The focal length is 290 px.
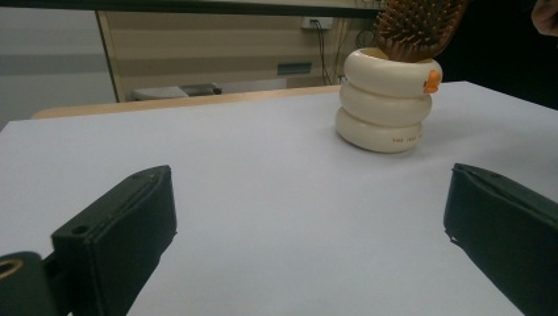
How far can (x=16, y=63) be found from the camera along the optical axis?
1.050 m

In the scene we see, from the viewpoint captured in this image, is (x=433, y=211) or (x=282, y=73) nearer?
(x=433, y=211)

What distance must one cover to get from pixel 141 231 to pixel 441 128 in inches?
16.44

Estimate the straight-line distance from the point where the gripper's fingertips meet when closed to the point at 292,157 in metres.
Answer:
0.188

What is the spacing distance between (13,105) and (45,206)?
4.107ft

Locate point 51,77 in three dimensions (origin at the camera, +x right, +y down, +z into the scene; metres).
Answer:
(-0.896, -0.319, 1.114)

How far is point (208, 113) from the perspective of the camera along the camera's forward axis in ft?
1.268

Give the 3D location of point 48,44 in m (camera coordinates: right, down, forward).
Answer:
(-0.871, -0.429, 1.065)

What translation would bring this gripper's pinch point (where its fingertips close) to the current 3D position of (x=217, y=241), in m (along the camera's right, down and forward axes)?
(-0.052, 0.050, 0.084)

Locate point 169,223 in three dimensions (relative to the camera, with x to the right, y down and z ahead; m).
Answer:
(-0.033, 0.020, 0.086)

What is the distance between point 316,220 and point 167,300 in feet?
0.377

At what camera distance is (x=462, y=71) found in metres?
1.022

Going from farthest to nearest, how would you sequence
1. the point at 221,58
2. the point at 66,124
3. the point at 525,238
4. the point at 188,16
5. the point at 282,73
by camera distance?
1. the point at 282,73
2. the point at 221,58
3. the point at 188,16
4. the point at 66,124
5. the point at 525,238

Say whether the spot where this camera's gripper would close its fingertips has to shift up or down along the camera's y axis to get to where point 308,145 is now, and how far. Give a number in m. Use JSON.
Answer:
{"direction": "up", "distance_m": 0.022}

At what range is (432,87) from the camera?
27.8 centimetres

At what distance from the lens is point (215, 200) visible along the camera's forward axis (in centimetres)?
23.4

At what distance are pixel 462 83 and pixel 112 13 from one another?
1249mm

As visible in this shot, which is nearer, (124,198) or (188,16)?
(124,198)

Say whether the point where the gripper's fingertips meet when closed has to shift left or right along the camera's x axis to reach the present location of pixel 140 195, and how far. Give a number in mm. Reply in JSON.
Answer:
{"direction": "left", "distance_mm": 45}

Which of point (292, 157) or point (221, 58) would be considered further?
point (221, 58)

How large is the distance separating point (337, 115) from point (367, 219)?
0.157 m

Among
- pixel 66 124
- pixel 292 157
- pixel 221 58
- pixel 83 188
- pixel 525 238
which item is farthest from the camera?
pixel 221 58

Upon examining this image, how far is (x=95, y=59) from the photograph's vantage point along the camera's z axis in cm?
116.3

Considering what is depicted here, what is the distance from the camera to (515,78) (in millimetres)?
839

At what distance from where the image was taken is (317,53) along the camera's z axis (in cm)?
160.9

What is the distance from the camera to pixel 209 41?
134.7cm

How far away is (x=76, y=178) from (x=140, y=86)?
122.3cm
